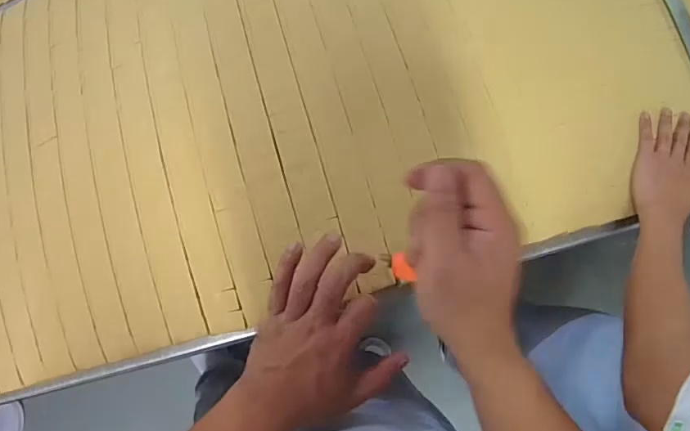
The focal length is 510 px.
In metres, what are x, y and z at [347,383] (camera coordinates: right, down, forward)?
(0.001, 0.141, 0.410)

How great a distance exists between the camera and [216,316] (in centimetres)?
47.3

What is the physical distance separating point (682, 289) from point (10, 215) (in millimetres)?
680

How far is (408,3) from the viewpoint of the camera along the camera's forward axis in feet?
1.778

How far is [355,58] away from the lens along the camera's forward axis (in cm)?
52.6

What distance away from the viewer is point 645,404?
310 mm

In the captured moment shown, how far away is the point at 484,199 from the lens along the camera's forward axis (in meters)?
0.319

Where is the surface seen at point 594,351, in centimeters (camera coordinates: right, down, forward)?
(29.5, 15.7, 53.2)

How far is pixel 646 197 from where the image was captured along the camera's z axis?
0.473m

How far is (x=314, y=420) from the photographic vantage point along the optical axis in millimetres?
403

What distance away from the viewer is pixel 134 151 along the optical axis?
1.625ft

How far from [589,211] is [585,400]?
0.209 m

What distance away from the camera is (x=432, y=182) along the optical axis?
323 millimetres

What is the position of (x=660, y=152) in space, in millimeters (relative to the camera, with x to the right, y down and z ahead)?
(365, -84, 508)
